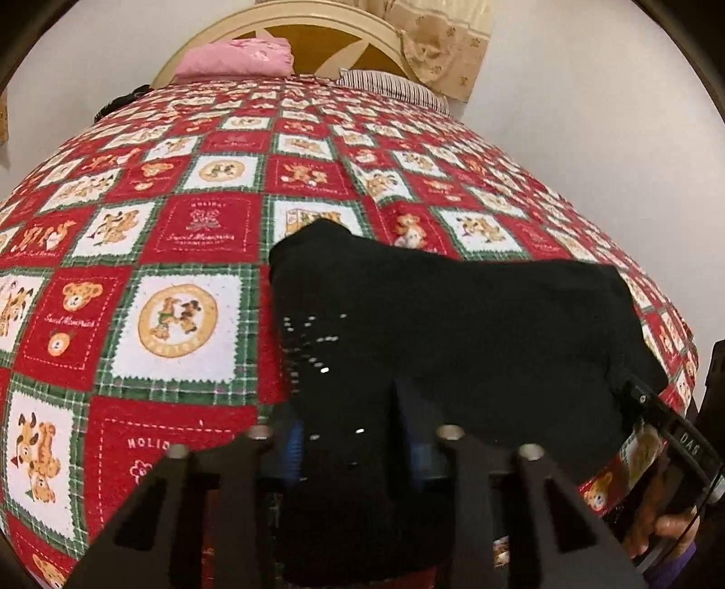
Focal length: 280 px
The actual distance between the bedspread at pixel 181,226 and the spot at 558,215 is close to 664 millimeters.
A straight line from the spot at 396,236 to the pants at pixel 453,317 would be 115 millimeters long.
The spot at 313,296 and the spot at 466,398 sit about 89 millimeters from each other.
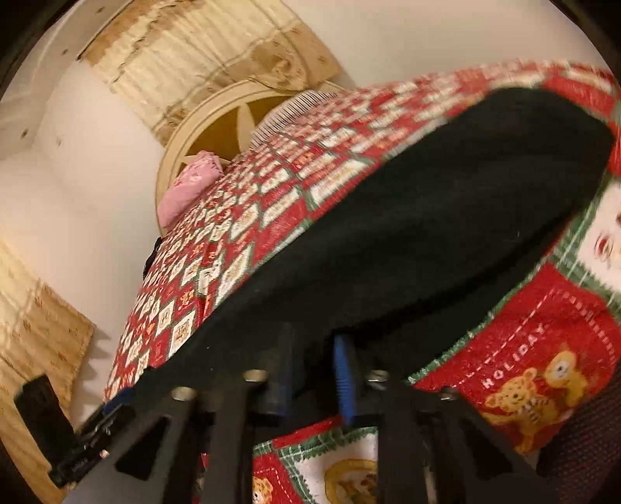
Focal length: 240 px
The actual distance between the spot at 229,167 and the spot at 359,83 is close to 1185 millimeters.
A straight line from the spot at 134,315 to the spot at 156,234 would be 1406 millimeters long.
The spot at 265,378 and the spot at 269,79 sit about 1862 millimeters from each other.
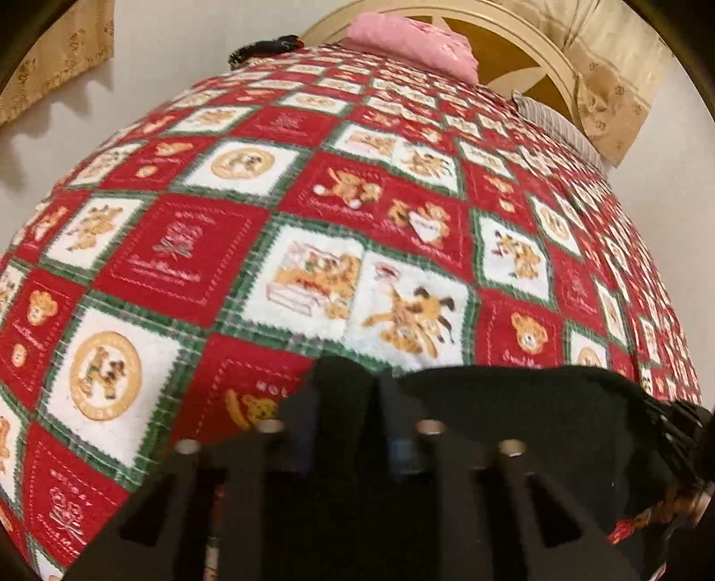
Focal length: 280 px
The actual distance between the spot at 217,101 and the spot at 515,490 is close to 456 millimeters.
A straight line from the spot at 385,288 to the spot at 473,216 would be 128 millimeters long.
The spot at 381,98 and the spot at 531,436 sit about 509 millimeters from each other.
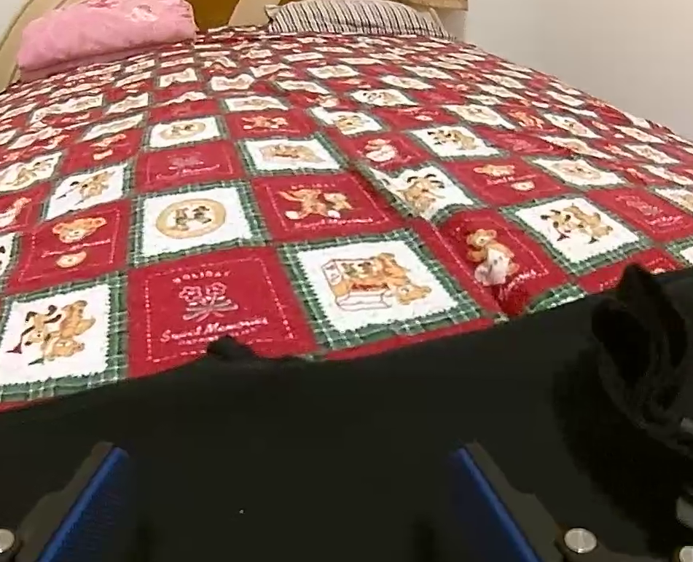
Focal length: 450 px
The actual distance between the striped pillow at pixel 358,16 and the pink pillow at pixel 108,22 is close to 795 millimeters.
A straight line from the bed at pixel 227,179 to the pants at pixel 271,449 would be 256 millimeters long.
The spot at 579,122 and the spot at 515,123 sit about 178 millimeters from each other.
